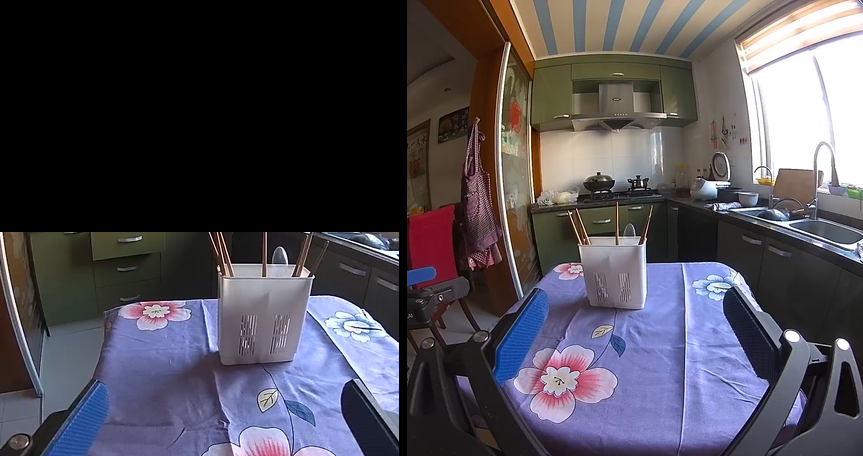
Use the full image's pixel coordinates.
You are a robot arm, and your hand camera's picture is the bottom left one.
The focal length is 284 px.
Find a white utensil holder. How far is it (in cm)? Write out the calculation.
Position in the image: (264, 316)
Edge pixels: (218, 314), (305, 313)
Size in pixels = √((305 − 218)² + (314 − 313)²) = 87 px
Real size ≈ 13.9 cm
Distance from the camera = focal length × real size / size in pixels = 284 × 13.9 / 87 = 45.4 cm
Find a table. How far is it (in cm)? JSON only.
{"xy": [181, 417], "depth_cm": 35.7}
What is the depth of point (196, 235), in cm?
195.8
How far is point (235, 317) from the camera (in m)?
0.429
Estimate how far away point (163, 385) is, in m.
0.416
